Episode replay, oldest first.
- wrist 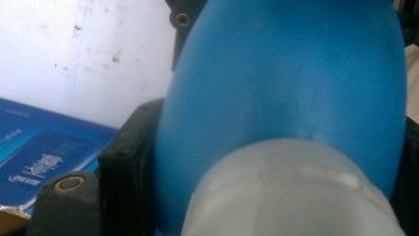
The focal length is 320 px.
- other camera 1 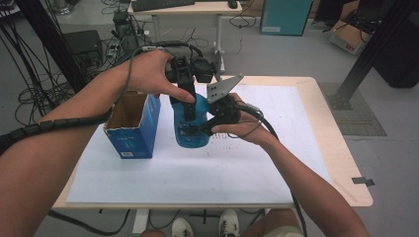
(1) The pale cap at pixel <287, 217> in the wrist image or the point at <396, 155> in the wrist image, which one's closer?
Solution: pale cap at pixel <287, 217> in the wrist image
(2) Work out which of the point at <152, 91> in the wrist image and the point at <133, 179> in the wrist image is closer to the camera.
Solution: point at <133, 179> in the wrist image
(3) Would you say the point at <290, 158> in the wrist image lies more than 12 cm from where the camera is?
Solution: No
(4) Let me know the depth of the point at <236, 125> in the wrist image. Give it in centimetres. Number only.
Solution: 7.2
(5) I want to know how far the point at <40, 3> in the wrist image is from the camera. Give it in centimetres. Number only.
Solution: 34.4
